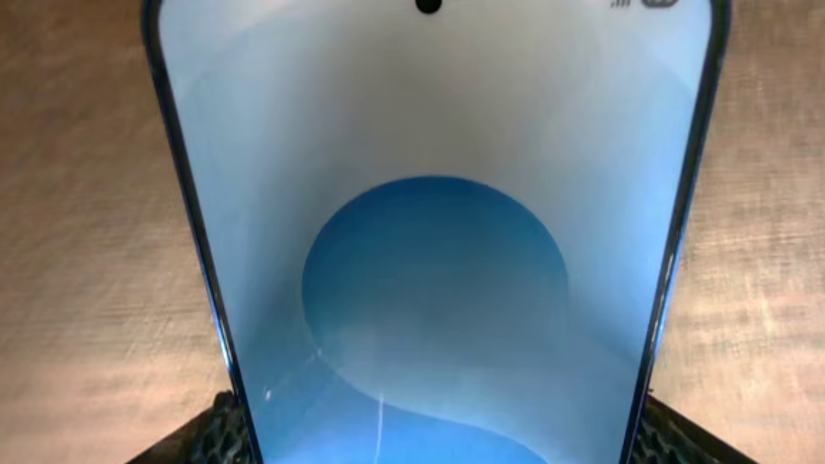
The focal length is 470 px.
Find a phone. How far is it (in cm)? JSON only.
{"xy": [437, 149], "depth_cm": 6.6}
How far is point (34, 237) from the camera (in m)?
0.087
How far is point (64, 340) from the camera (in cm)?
9.9
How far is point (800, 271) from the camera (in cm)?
8.6
